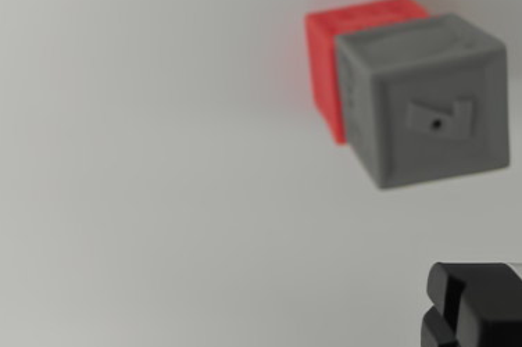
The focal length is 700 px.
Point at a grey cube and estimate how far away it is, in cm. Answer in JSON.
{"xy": [422, 83], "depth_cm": 28.6}
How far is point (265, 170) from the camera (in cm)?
41.4
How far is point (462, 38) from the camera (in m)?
0.30
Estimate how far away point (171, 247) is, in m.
0.43
